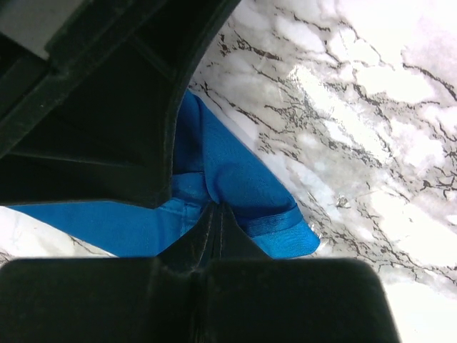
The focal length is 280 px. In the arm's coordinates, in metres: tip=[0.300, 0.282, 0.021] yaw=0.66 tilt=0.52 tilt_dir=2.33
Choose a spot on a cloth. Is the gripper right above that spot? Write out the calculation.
Cloth: pixel (215, 168)
Where the gripper would land: (220, 203)
Gap right in the picture ≈ -0.002 m
Gap up in the picture ≈ 0.024 m
Picture right, in the arm's axes = (cos(yaw), sin(yaw)) = (cos(0.66), sin(0.66)) = (0.790, 0.613)
Picture up, in the arm's axes = (-sin(yaw), cos(yaw)) = (-0.613, 0.790)
Move = gap right * picture right + gap up * picture up = -0.002 * (0.790, 0.613) + 0.024 * (-0.613, 0.790) = (-0.016, 0.018) m
Target = tip + move = (0.300, 0.282) + (-0.016, 0.018) = (0.284, 0.300) m
Length of the move = sqrt((-0.016)^2 + 0.018^2) = 0.024 m
Lined up (within 0.02 m)? 0.024 >= 0.02, so no
